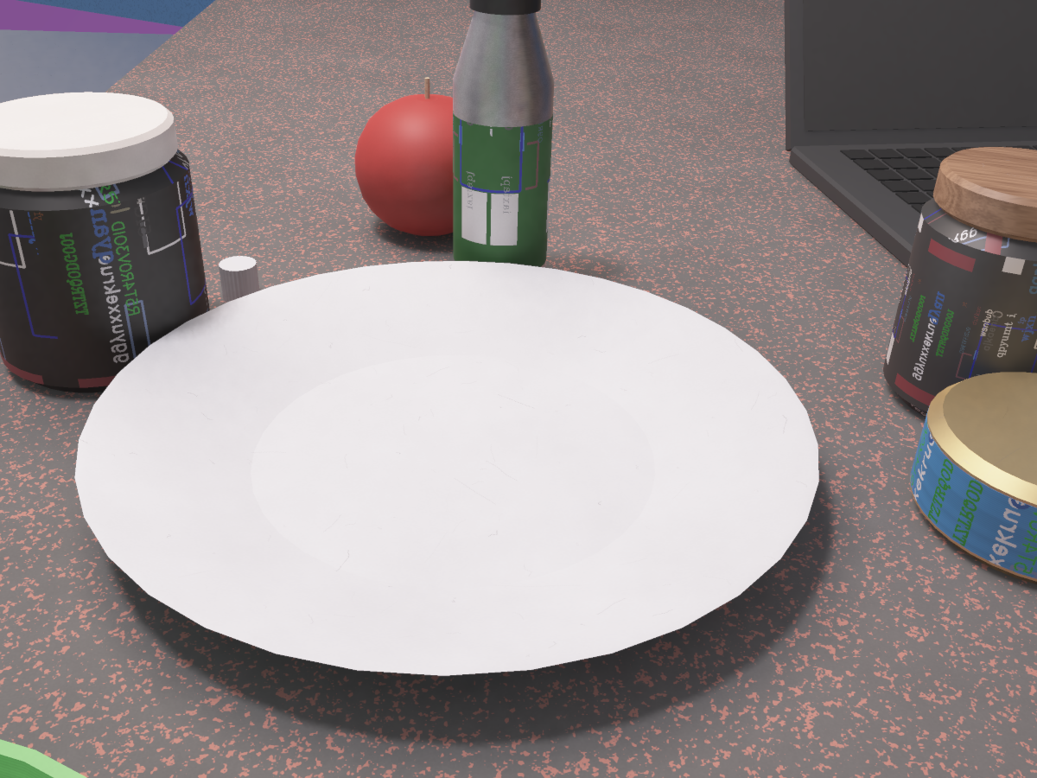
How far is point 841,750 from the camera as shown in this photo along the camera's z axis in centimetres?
27.0

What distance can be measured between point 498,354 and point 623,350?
5.2 cm

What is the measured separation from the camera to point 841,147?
2.181 ft

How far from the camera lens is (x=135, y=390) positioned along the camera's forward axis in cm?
37.2

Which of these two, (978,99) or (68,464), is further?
(978,99)

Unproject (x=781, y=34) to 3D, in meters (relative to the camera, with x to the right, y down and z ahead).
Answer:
(0.253, -0.341, 0.999)

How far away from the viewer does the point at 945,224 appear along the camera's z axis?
1.241 feet

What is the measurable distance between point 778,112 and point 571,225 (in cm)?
28.1

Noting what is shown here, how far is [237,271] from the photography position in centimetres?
46.9

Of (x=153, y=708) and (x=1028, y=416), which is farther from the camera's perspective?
(x=1028, y=416)

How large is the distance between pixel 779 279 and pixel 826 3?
0.798ft

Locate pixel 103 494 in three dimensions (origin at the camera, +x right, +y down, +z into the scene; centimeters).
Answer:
(-12.7, 3.2, 31.9)

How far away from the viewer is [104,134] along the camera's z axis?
0.374 meters

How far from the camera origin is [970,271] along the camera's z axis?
371mm

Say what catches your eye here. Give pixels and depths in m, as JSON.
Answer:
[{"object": "jar", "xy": [92, 236], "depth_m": 0.372}, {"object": "cap", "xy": [238, 277], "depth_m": 0.470}]

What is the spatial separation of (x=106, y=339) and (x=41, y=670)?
0.146 m

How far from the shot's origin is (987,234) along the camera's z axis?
0.366 metres
